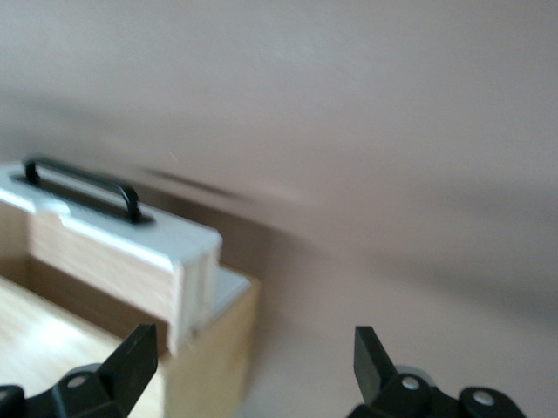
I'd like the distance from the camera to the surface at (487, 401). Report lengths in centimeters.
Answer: Somewhere near 9.2 cm.
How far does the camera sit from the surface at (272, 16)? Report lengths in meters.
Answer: Around 0.381 m.
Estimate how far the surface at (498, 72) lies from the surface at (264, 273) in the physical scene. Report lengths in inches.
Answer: Roughly 14.2 in in a straight line.
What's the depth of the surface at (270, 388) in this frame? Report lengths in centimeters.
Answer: Close to 53.8 cm.
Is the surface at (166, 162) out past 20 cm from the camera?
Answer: yes
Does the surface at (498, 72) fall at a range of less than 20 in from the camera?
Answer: yes
